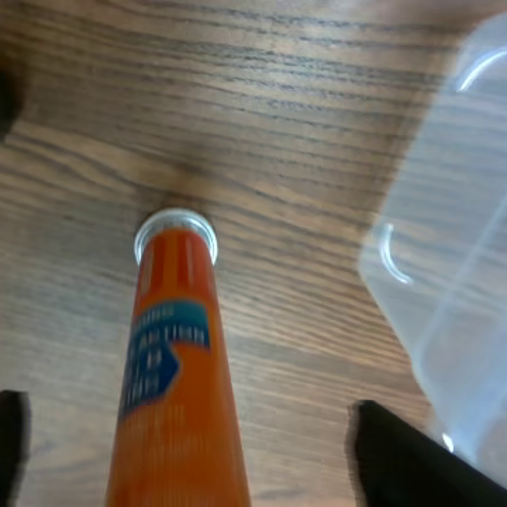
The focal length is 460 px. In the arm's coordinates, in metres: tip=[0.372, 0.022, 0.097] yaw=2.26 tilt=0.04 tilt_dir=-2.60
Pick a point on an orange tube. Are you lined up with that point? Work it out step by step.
Orange tube: at (178, 466)
Going straight down, the gripper lands at: (182, 416)
Gap right in the image ≈ -0.001 m
Gap up in the image ≈ 0.003 m
Image right, in the arm's axes = (cos(yaw), sin(yaw)) = (cos(2.26), sin(2.26)) = (-0.636, 0.772)
Image up, in the arm's axes = (-sin(yaw), cos(yaw)) = (-0.772, -0.636)
Move = gap right × image right + gap up × image up = -0.001 × (-0.636, 0.772) + 0.003 × (-0.772, -0.636) = (-0.002, -0.003) m
New position = tip + move = (0.372, 0.022) + (-0.002, -0.003) = (0.370, 0.019) m
Distance to move = √((-0.002)² + (-0.003)²) = 0.004 m
Lined up (within 0.02 m)? 0.004 < 0.02, so yes
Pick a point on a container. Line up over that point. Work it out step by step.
Container: at (497, 266)
Going straight down, the gripper lands at: (182, 416)
Gap right in the image ≈ 0.136 m
Gap up in the image ≈ -0.014 m, after correcting for the viewing angle (in raw pixels, the point is above the landing spot)
Image right, in the arm's axes = (cos(yaw), sin(yaw)) = (cos(2.26), sin(2.26)) = (-0.636, 0.772)
Image up, in the arm's axes = (-sin(yaw), cos(yaw)) = (-0.772, -0.636)
Move = gap right × image right + gap up × image up = 0.136 × (-0.636, 0.772) + (-0.014) × (-0.772, -0.636) = (-0.076, 0.114) m
New position = tip + move = (0.372, 0.022) + (-0.076, 0.114) = (0.296, 0.136) m
Distance to move = √((-0.076)² + 0.114²) = 0.137 m
Already lined up (within 0.02 m)? 0.137 ≥ 0.02, so no
